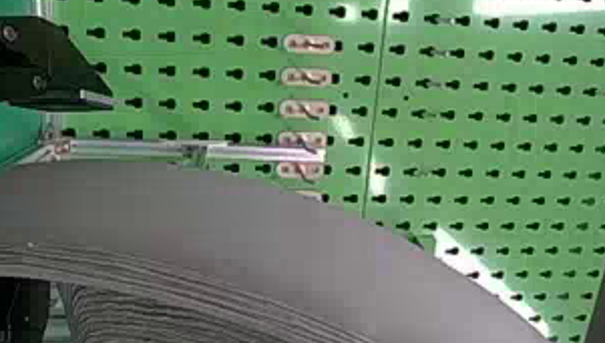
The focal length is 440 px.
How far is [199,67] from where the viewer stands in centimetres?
63.3

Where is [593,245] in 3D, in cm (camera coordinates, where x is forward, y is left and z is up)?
(84.6, -55.2, -14.0)

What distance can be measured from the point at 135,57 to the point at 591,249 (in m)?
0.885

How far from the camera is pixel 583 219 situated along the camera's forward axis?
2.701ft

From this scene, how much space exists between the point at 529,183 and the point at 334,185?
0.353 metres

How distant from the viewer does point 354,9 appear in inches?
25.27

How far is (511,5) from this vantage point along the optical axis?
0.675 meters

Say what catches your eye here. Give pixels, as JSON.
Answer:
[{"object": "wheel", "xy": [214, 217]}]

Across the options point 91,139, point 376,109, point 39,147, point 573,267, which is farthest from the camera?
point 573,267

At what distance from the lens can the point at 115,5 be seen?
589 mm

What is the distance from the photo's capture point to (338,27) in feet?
2.120

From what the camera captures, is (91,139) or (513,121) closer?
(91,139)

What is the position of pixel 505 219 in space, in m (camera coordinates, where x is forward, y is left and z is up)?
(0.798, -0.364, -0.086)

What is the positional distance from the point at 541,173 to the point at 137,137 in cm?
68.9

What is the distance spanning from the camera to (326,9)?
63.6cm

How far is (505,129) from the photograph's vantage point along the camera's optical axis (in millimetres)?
741

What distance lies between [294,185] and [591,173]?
1.770 feet

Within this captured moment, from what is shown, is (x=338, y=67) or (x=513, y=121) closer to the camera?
(x=338, y=67)
